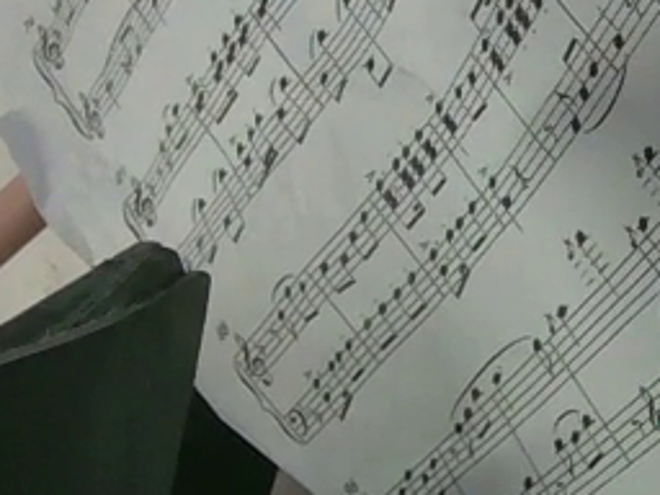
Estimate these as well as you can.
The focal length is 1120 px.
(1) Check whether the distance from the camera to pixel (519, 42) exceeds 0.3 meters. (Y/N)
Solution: N
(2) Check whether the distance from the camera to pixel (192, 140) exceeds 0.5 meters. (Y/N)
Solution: N
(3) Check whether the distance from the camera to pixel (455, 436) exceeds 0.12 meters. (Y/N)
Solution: Y
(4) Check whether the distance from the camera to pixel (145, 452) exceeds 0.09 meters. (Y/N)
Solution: Y
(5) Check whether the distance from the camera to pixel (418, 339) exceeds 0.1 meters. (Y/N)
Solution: Y
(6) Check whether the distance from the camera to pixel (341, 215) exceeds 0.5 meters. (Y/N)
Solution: N
